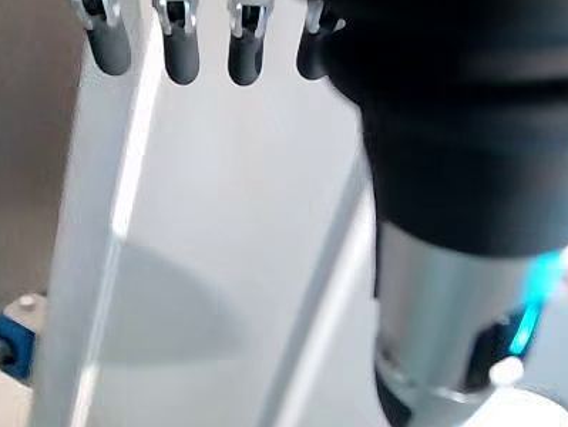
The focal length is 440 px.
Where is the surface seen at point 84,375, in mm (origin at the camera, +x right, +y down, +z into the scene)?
(-127, 103, 268)

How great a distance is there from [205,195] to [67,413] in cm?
18.1

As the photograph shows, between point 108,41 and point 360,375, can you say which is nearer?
point 108,41

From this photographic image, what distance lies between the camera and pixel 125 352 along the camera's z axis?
0.263m

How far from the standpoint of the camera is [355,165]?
225mm

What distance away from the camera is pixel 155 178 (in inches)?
9.49

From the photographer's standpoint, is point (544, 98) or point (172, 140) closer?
point (544, 98)

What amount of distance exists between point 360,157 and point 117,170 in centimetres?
13.0

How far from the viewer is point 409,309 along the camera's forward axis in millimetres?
80

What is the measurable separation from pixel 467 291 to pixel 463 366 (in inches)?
0.69

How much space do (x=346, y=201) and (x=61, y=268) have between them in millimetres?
180

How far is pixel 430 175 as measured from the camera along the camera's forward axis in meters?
0.064

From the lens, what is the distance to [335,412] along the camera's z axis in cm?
24.6

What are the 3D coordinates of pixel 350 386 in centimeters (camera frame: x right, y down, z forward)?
(3.5, 9.3, 24.4)

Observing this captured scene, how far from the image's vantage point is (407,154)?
0.064m

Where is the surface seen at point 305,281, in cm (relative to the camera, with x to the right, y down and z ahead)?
(1.1, 3.6, 23.8)

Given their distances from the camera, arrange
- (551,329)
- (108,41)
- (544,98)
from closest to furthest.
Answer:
(544,98) → (108,41) → (551,329)

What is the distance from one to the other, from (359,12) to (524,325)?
55 mm

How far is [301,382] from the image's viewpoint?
246 mm

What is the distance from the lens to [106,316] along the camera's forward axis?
26.0 centimetres

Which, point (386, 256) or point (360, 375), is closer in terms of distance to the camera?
point (386, 256)

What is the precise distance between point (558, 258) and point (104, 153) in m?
0.224

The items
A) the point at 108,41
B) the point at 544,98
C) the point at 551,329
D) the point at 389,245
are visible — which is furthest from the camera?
the point at 551,329
